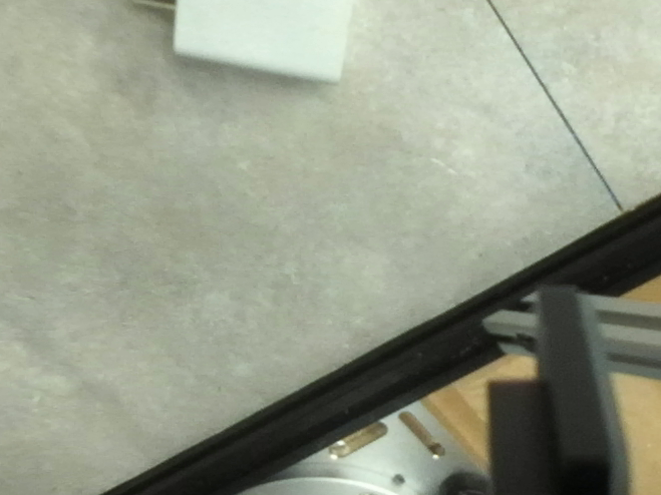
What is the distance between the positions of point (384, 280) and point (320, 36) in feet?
0.36

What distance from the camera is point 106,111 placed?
1.271ft

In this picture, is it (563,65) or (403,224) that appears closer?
(563,65)

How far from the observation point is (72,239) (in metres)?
0.41

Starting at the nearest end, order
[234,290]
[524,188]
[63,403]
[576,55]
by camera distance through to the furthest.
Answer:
[576,55], [524,188], [234,290], [63,403]

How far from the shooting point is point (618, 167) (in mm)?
384

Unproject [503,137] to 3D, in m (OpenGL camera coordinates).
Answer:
(0.061, 0.039, -0.382)

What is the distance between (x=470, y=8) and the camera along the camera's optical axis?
35.9cm

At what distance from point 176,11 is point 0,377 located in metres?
0.18

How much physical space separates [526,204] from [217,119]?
114mm

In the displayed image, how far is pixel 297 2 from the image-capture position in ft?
1.10

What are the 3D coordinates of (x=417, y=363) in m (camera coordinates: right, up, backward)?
(0.034, -0.045, -0.419)

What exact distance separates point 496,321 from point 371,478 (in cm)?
12.3

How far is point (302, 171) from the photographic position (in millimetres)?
395

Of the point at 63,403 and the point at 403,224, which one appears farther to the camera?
the point at 63,403

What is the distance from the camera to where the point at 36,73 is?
0.38 metres

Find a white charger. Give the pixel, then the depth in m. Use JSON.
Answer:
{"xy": [267, 4], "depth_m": 0.336}

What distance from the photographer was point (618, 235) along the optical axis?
15.44 inches
